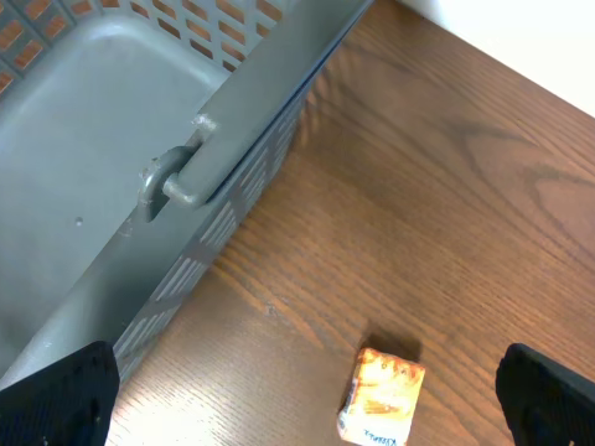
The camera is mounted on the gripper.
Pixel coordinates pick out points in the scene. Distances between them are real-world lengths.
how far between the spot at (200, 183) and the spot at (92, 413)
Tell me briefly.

About 3.5 inches.

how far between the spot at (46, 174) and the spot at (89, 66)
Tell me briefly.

About 4.5 inches.

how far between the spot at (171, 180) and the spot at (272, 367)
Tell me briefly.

About 9.7 inches.

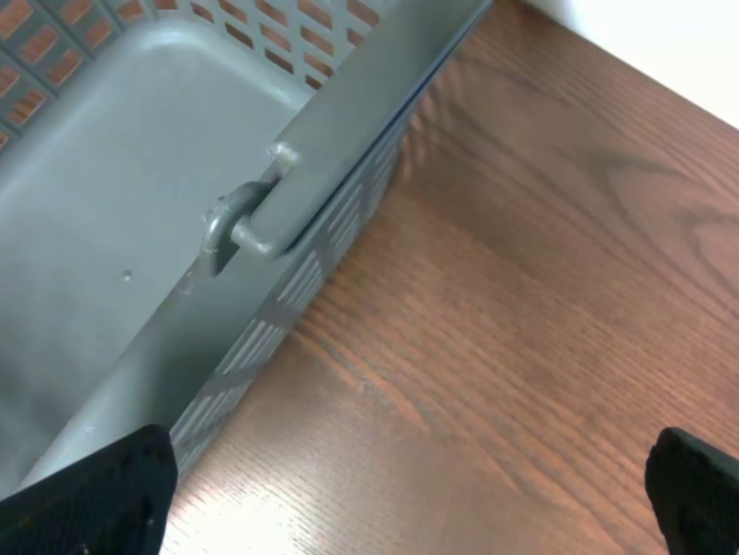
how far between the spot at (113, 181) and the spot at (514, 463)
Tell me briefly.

About 14.4 inches.

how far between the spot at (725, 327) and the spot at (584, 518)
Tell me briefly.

About 7.3 inches.

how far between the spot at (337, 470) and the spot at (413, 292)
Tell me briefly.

About 5.5 inches.

